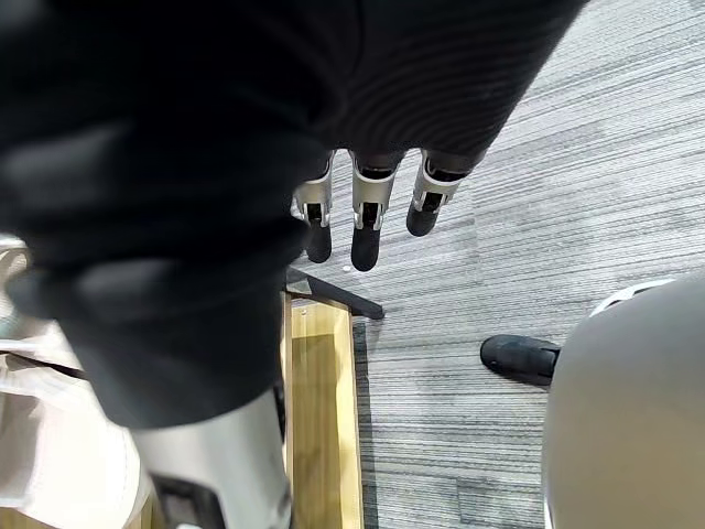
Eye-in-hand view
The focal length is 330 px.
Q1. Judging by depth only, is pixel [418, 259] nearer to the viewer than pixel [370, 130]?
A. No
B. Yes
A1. A

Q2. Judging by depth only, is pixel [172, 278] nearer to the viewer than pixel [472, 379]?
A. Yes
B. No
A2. A

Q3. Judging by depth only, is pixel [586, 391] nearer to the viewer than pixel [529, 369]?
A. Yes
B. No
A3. A

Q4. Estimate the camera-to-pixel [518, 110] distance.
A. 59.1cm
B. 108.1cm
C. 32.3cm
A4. A

